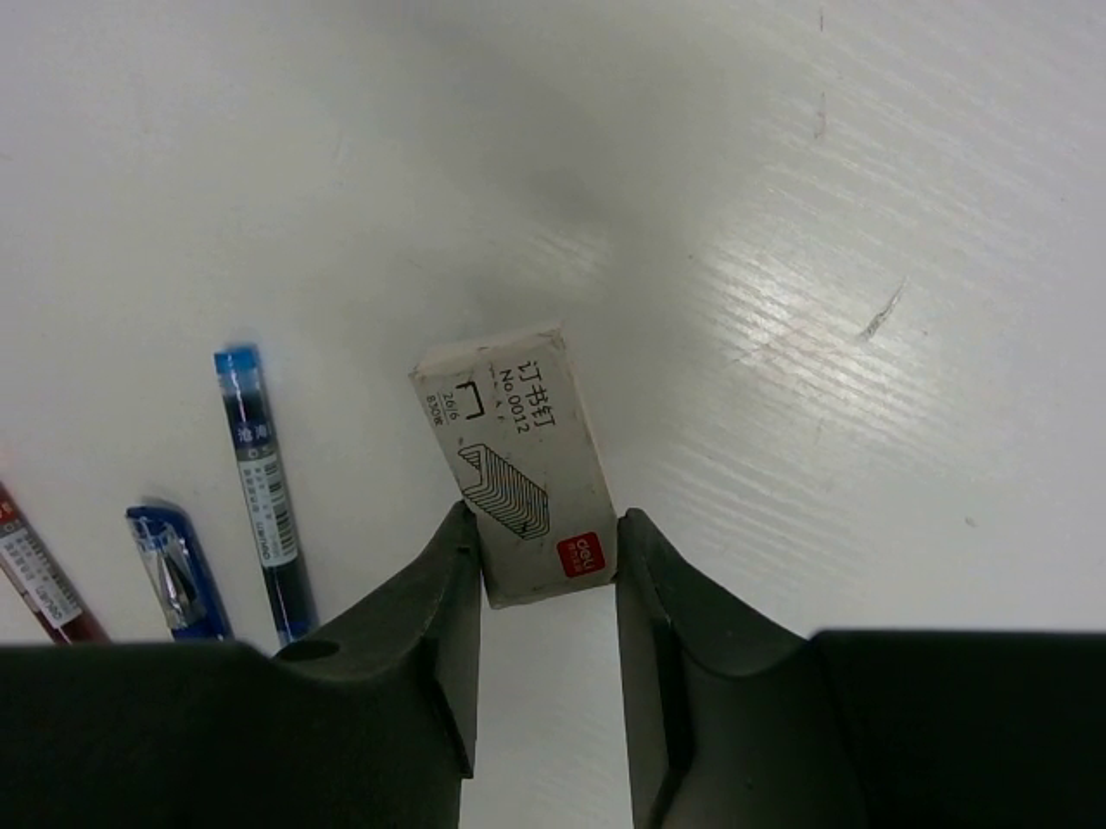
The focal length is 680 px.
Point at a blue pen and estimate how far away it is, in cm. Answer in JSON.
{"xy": [163, 534], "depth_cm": 18.5}
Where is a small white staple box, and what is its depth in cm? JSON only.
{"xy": [502, 401], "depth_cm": 12.7}
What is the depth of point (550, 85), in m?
0.149
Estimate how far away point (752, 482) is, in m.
0.170
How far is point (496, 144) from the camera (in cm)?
15.3
